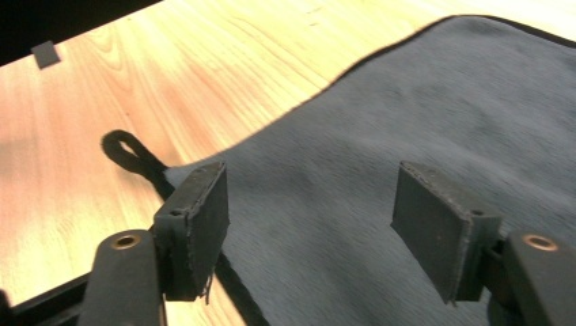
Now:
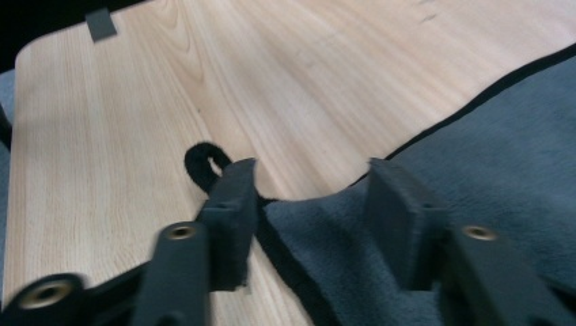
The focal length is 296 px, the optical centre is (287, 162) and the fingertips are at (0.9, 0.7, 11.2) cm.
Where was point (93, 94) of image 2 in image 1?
[40, 111]
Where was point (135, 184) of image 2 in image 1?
[75, 173]
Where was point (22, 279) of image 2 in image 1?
out of view
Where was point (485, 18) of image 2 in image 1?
[354, 21]
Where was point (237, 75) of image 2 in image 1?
[158, 83]
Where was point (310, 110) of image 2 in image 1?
[213, 103]
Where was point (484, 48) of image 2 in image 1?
[350, 44]
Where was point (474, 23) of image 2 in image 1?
[345, 26]
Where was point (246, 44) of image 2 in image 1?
[168, 59]
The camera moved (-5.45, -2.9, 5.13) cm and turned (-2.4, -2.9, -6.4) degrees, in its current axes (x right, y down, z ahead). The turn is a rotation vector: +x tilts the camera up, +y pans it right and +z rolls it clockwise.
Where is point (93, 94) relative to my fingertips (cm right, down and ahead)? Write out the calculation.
Match in image 1: (40, 111)
Lens distortion: small
Corrected for the turn = (40, 111) rotated by (2.4, 2.9, 6.4) degrees = (70, 75)
Shift in x = 70 − 93 = -23 px
Pixels from centre = 70 − 287 = -217 px
Depth = (focal length × move right − pixels from centre × move ahead) ÷ shift = (296 × (-5.45) − (-217) × 5.13) ÷ (-23) = (-1613.2 − (-1113.21)) ÷ (-23) = -499.99 ÷ (-23) = 21.7 cm
Right of the camera ≈ -14.4 cm
Down from the camera ≈ -5.1 cm
From the fingertips = (right, down, depth) − fingertips = (-14.4, -5.1, 21.7) − (0.9, 0.7, 11.2) = (-15.3, -5.8, 10.5) cm
Would closing now pinch that exact spot? no
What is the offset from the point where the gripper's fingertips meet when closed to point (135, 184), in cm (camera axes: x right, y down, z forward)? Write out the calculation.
Match in image 1: (75, 173)
Lens distortion: small
Corrected for the turn = (75, 173) rotated by (2.4, 2.9, 6.4) degrees = (97, 138)
Shift in y = 138 − 184 = -46 px
Pixels from centre = 138 − 162 = -24 px
Depth = (focal length × move down − pixels from centre × move ahead) ÷ shift = (296 × (-2.9) − (-24) × 5.13) ÷ (-46) = (-858.4 − (-123.12)) ÷ (-46) = -735.28 ÷ (-46) = 16.0 cm
Right of the camera = (x − centre x) × depth ÷ focal length = (135 − 287) × 16.0 ÷ 296 = -8.2 cm
Down from the camera = (y − centre y) × depth ÷ focal length = (184 − 162) × 16.0 ÷ 296 = 1.2 cm
From the fingertips = (right, down, depth) − fingertips = (-8.2, 1.2, 16.0) − (0.9, 0.7, 11.2) = (-9.1, 0.5, 4.8) cm
Would closing now pinch that exact spot? no
